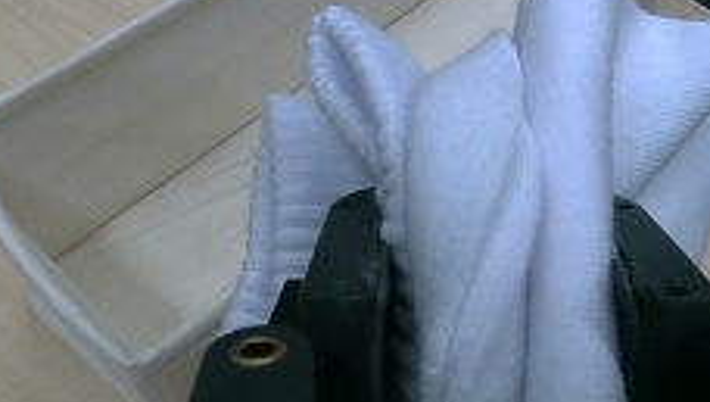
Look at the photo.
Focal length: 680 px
Camera-to-white cloth at pixel (524, 235) range? Use cm. Return JSON. -> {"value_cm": 8.4}
How much distance separates the camera from the spot at (671, 387)? Use cm. Return JSON. -> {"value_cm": 7.2}
Is the box at pixel (154, 123) nearer to the point the photo was taken from than the spot at (540, 104)? Return JSON. -> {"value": false}
How far does the spot at (543, 294) lie from the point of view of this shot? Use cm. Return JSON. -> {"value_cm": 8.2}
